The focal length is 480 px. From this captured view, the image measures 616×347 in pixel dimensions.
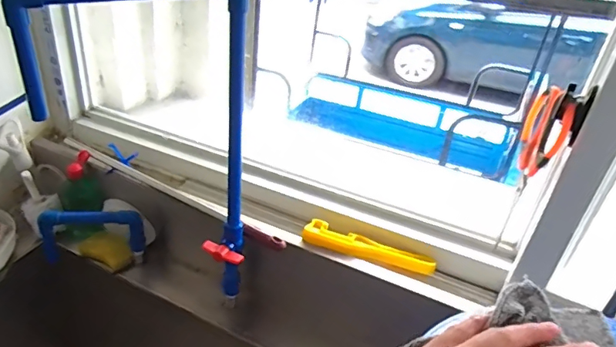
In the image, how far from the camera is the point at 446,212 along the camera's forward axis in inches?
50.94

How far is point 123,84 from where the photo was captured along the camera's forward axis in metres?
1.067

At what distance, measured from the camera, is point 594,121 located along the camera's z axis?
559 mm

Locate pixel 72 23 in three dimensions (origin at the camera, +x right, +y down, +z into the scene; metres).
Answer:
(-0.442, -0.282, 0.857)

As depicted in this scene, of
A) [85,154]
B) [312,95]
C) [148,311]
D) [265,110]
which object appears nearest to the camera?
[85,154]

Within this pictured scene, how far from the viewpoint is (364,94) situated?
2.670 metres

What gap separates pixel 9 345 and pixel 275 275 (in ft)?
1.813

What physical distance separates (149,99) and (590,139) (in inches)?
35.64

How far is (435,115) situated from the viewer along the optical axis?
8.650 feet

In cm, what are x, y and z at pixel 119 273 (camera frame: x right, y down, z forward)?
(-34.5, 18.2, 83.9)

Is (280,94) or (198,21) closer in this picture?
(198,21)

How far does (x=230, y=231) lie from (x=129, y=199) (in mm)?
260

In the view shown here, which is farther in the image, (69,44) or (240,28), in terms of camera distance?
(69,44)

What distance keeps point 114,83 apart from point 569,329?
3.194ft

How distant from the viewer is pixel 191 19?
112.0 centimetres

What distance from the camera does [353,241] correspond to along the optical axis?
2.463ft

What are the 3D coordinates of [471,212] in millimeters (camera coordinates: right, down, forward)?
(402, 99, 1277)

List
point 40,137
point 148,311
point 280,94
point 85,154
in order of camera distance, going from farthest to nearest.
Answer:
point 280,94, point 148,311, point 40,137, point 85,154

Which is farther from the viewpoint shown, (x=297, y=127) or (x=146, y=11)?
(x=297, y=127)

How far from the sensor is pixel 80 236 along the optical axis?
0.894 meters

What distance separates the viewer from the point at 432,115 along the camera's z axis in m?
2.643

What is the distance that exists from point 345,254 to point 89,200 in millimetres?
480

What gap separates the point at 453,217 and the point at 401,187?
149 millimetres
